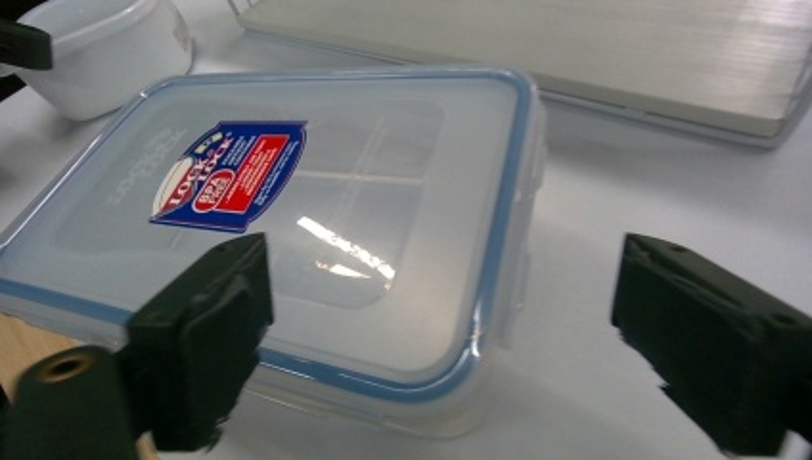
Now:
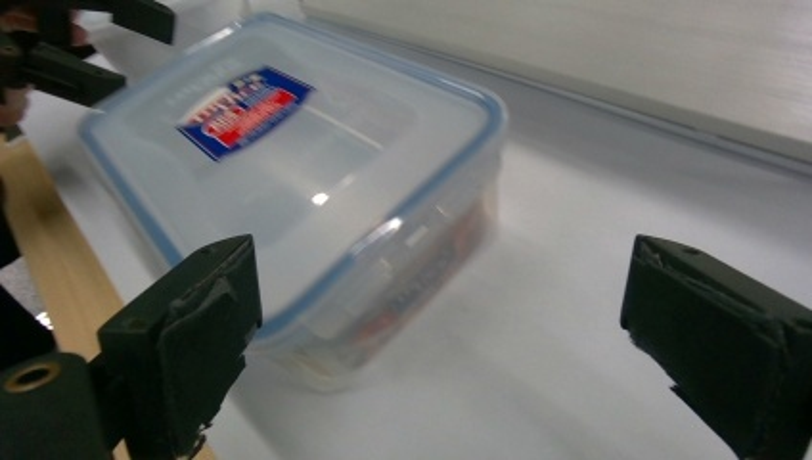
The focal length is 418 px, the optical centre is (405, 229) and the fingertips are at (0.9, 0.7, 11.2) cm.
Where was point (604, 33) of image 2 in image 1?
[534, 24]
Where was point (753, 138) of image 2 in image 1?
[676, 111]
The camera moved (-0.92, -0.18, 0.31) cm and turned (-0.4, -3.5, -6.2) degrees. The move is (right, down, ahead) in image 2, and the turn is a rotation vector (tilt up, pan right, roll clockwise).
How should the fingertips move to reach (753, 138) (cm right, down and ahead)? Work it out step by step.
In image 1: (676, 111)
Lens distortion: small
Corrected for the turn = (676, 111) rotated by (0.4, 3.5, 6.2) degrees = (726, 135)
Shift in x = 726 - 753 = -27 px
Pixels from centre = 726 - 405 = 321 px
Depth = (focal length * move right - pixels from centre * move ahead) / shift = (418 * (-0.92) - 321 * 0.31) / (-27) = (-384.56 - 99.51) / (-27) = -484.07 / (-27) = 17.9 cm
Right of the camera ~ 15.1 cm
Down from the camera ~ -3.9 cm
From the fingertips = (right, down, depth) - fingertips = (15.1, -3.9, 17.9) - (0.9, 0.7, 11.2) = (14.2, -4.6, 6.7) cm
If I closed now, would that point be between the fingertips? no
